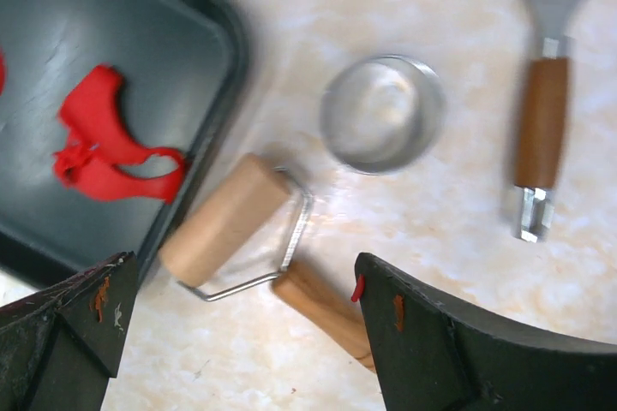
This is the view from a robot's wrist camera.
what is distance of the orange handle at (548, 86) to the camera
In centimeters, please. Looks like 22 cm.
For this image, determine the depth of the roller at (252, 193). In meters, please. Approximately 0.23 m.
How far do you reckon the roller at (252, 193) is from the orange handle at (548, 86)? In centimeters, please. Approximately 19 cm.
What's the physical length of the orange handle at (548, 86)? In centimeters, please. Best guess, 8 cm.
